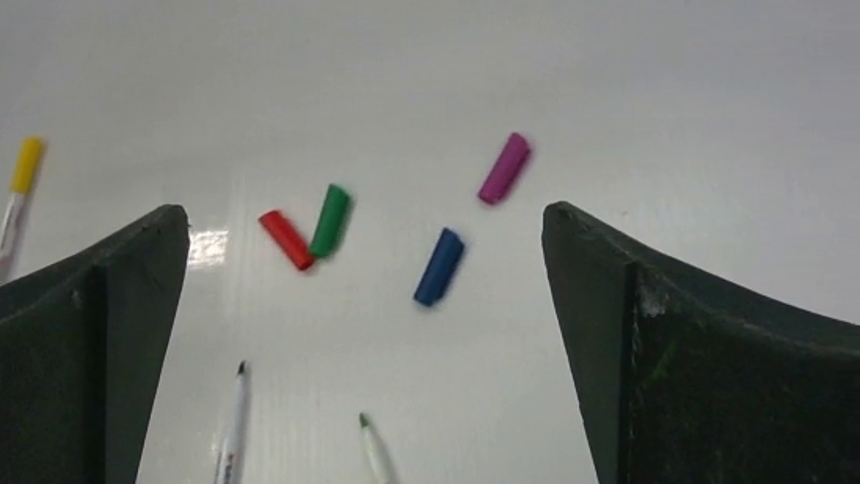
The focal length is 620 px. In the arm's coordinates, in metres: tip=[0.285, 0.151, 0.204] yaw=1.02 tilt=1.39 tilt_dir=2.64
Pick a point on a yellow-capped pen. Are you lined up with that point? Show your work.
Yellow-capped pen: pixel (32, 150)
Where the gripper would land, going straight down: (463, 352)
Gap right in the image ≈ -0.288 m
Gap up in the image ≈ 0.148 m
Image right, in the arm's axes = (cos(yaw), sin(yaw)) = (cos(1.02), sin(1.02)) = (0.523, 0.852)
Image up, in the arm's axes = (-sin(yaw), cos(yaw)) = (-0.852, 0.523)
Move = gap right × image right + gap up × image up = -0.288 × (0.523, 0.852) + 0.148 × (-0.852, 0.523) = (-0.277, -0.168) m
Goal = tip + move = (0.285, 0.151) + (-0.277, -0.168) = (0.008, -0.017) m
Distance to move = √((-0.277)² + (-0.168)²) = 0.324 m
Lined up (within 0.02 m)? 0.324 ≥ 0.02, so no
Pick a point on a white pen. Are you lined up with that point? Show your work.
White pen: pixel (226, 480)
Where the gripper would land, going straight down: (463, 352)
Gap right in the image ≈ -0.121 m
Gap up in the image ≈ -0.057 m
Image right, in the arm's axes = (cos(yaw), sin(yaw)) = (cos(1.02), sin(1.02)) = (0.523, 0.852)
Image up, in the arm's axes = (-sin(yaw), cos(yaw)) = (-0.852, 0.523)
Move = gap right × image right + gap up × image up = -0.121 × (0.523, 0.852) + (-0.057) × (-0.852, 0.523) = (-0.015, -0.133) m
Goal = tip + move = (0.285, 0.151) + (-0.015, -0.133) = (0.270, 0.018) m
Distance to move = √((-0.015)² + (-0.133)²) = 0.134 m
Lined up (within 0.02 m)? 0.134 ≥ 0.02, so no
